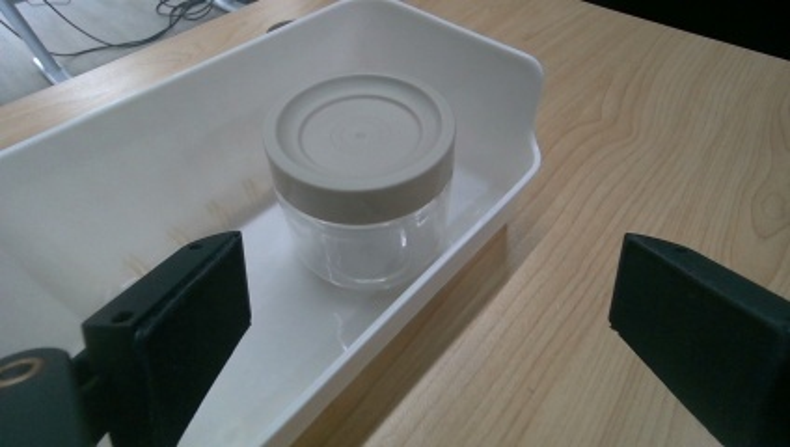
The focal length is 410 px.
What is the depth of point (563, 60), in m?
0.364
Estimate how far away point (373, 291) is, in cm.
22.0
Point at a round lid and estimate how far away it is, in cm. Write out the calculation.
Position in the image: (360, 133)
Endpoints: (267, 149), (451, 149)
Size in pixels = 451 - 267 = 184 px
Physical size ≈ 7.1 cm
Depth = focal length * physical size / size in pixels = 410 * 7.1 / 184 = 15.8 cm
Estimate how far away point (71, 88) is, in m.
0.353
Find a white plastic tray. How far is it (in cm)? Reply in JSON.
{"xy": [144, 177], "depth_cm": 19.8}
